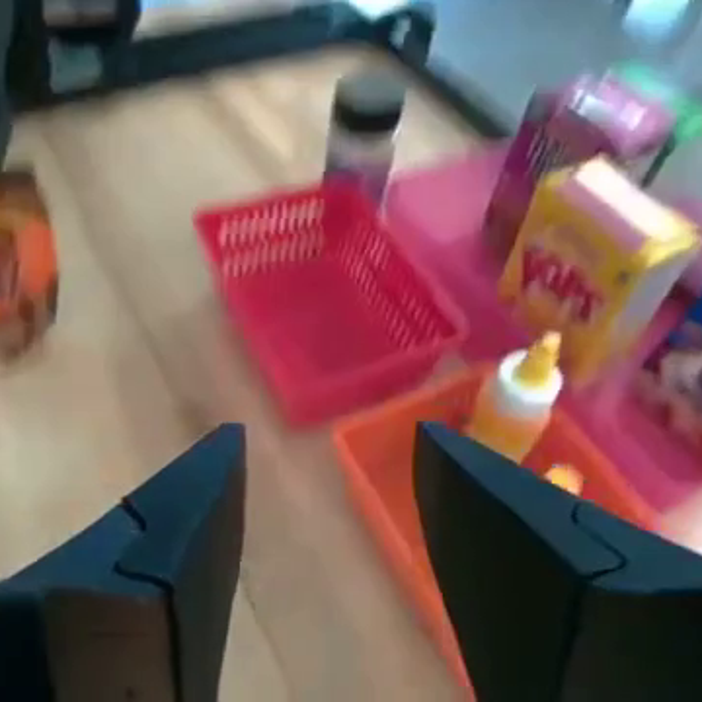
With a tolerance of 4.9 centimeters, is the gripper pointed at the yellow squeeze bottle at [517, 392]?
No.
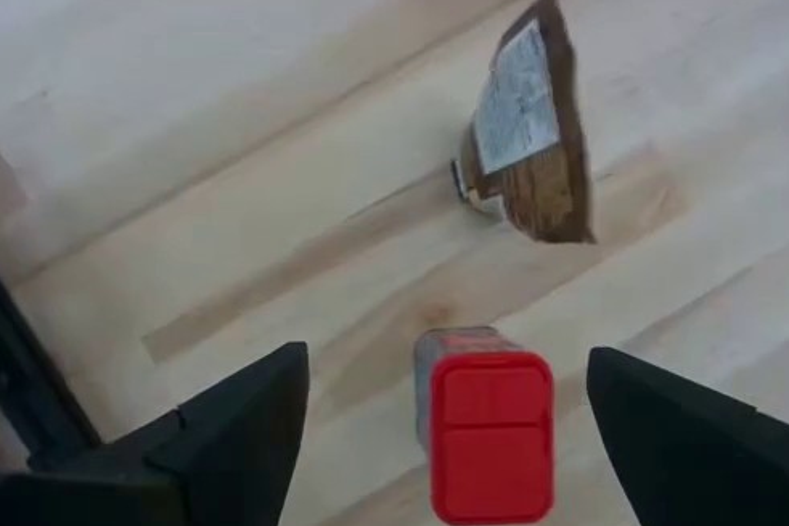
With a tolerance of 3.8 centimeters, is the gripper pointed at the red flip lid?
No.
